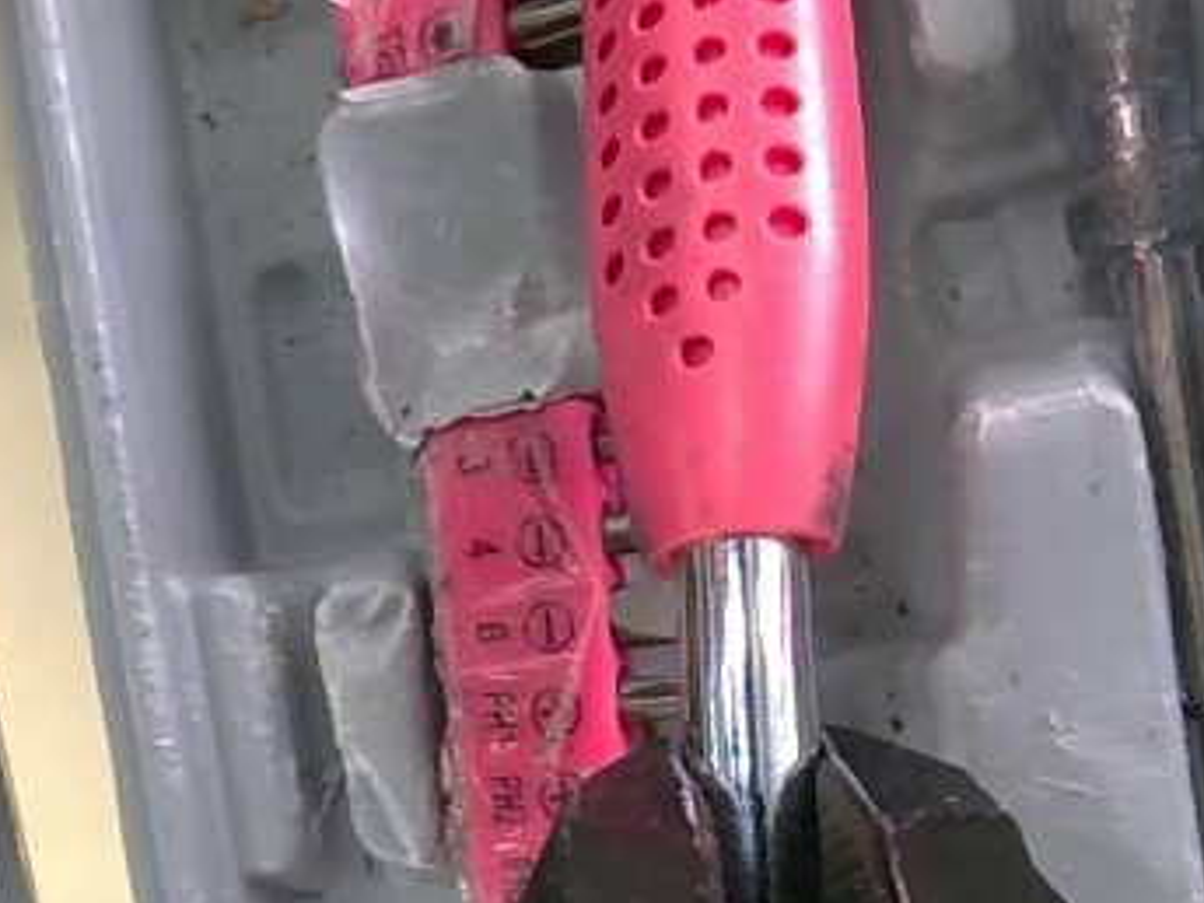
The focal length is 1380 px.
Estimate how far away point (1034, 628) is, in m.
0.116
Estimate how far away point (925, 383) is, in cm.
12.2
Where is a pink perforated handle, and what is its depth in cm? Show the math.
Position in the image: (726, 201)
Endpoints: (590, 198), (863, 181)
Size in pixels = √((863 - 590)² + (198 - 181)²) = 274 px
Actual size ≈ 2.1 cm
Depth = focal length · actual size / size in pixels = 1380 · 2.1 / 274 = 10.6 cm
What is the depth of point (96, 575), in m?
0.135
